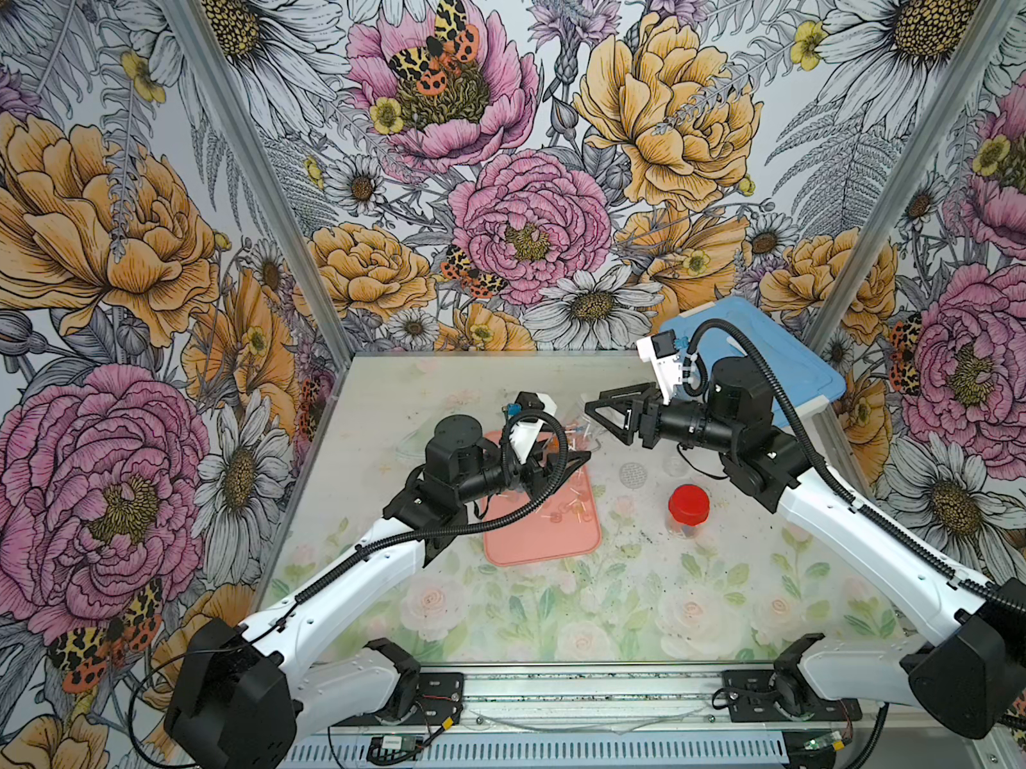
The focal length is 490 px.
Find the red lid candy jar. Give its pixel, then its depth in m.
(689, 505), 0.874 m
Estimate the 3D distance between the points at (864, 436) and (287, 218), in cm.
128.6
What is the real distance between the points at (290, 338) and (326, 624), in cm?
75.9
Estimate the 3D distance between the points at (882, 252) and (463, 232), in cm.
87.2
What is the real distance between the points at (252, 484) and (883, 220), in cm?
132.0
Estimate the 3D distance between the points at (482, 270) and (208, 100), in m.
0.539
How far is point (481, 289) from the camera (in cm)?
113.7
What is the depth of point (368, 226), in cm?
101.5
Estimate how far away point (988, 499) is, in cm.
76.6
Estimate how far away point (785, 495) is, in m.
0.527
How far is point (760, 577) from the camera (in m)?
0.880
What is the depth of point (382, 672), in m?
0.620
